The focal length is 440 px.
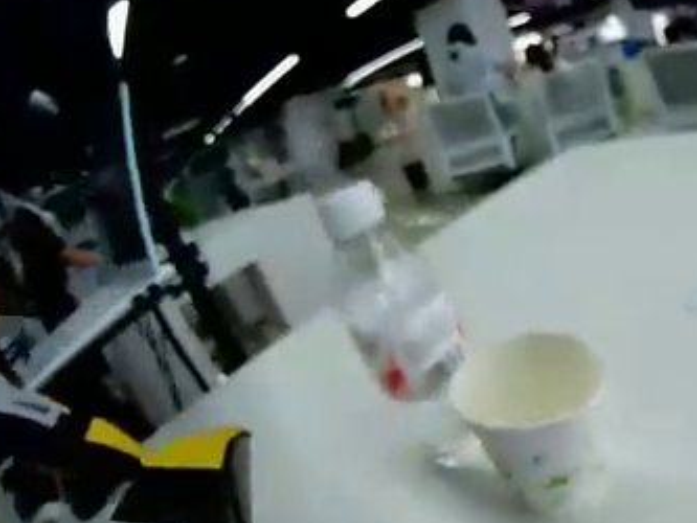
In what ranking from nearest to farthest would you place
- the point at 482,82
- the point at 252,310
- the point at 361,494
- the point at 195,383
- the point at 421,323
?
the point at 421,323 < the point at 361,494 < the point at 195,383 < the point at 252,310 < the point at 482,82

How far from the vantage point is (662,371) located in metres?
0.23

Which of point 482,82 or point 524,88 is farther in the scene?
point 482,82

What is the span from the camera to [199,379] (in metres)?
1.57

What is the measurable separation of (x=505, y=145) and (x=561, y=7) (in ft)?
4.21

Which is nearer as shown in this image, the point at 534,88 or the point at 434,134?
the point at 534,88

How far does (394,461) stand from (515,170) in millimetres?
2788

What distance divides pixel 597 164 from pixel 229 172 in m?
4.78

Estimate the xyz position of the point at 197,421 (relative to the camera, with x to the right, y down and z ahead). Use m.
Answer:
(-0.187, 0.180, 0.477)

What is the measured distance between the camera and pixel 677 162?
53.8 centimetres

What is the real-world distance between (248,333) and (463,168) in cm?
178.7

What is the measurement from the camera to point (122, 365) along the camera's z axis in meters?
1.45

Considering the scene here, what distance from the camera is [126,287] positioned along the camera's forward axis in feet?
1.92

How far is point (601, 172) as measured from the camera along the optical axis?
652 millimetres

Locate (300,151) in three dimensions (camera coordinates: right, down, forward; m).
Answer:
(-0.616, -1.276, 5.197)

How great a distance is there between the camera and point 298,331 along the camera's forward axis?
1.931ft

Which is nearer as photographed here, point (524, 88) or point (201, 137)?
point (524, 88)

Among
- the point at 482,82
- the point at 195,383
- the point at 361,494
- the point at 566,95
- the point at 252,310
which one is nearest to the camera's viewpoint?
the point at 361,494

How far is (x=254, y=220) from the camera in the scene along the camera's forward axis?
1.98 meters

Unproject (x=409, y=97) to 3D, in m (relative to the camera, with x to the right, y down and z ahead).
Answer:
(0.628, -1.889, 4.869)

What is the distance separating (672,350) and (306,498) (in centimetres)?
28.1

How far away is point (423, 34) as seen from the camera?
16.591 feet

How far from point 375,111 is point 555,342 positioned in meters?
5.37
